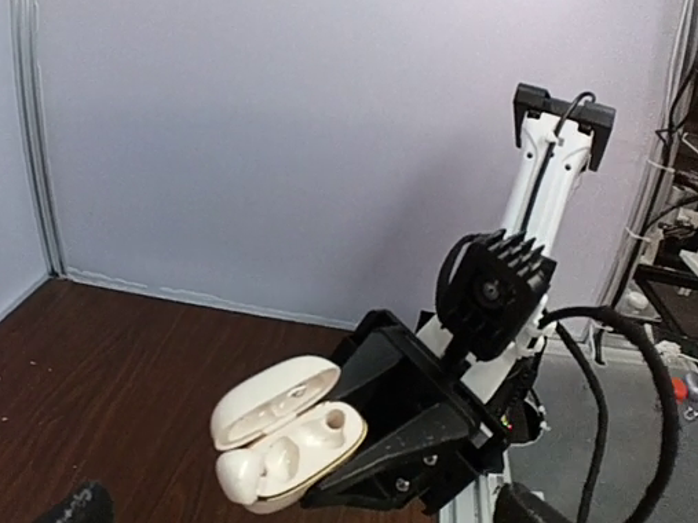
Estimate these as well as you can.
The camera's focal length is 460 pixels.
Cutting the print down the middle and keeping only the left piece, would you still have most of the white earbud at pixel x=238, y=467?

Yes.

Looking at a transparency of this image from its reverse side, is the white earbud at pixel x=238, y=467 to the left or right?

Right.

